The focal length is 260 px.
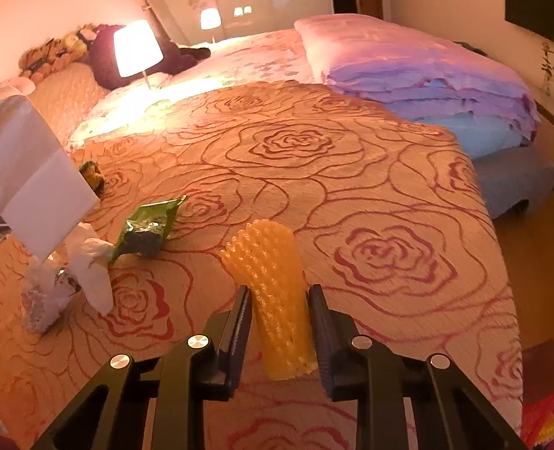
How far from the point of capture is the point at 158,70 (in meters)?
1.19

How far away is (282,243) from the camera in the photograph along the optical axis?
0.416 ft

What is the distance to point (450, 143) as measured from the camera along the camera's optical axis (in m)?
0.23

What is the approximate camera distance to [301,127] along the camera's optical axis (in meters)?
0.28

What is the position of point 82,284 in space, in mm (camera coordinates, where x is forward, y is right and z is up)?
(149, -143, -42)

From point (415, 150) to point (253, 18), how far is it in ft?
11.96

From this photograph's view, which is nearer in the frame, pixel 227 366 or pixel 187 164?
pixel 227 366

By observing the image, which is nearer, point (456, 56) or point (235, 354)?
point (235, 354)

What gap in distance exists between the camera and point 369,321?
0.438ft

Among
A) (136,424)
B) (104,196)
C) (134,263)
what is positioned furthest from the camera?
(104,196)

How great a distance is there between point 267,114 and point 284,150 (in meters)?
0.14

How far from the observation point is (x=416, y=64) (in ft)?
1.76

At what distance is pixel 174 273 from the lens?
0.565ft

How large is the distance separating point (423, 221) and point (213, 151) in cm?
21.4

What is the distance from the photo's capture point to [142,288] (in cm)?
16.7

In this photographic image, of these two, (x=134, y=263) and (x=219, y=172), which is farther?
(x=219, y=172)

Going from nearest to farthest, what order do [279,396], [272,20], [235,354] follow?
[235,354] → [279,396] → [272,20]

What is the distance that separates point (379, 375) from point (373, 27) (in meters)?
1.37

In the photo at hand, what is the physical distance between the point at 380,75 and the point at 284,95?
0.36 meters

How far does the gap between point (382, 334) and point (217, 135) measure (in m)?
0.27

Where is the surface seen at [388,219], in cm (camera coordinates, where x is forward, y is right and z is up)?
(17.7, 8.1, 0.4)

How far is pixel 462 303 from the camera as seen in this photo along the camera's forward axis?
12.6 centimetres

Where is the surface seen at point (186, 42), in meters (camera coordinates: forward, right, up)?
(2.759, -1.245, 2.500)
